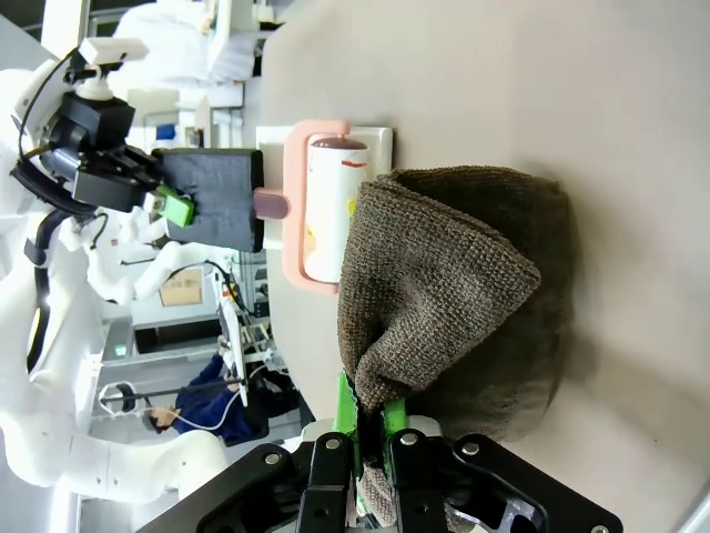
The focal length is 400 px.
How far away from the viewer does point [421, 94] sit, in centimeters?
28.9 cm
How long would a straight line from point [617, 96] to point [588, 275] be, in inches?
3.3 in
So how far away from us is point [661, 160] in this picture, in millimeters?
118 mm
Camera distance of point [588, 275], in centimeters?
16.9 cm
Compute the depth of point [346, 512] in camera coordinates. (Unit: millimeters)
78 mm
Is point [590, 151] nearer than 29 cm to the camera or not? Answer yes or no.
yes
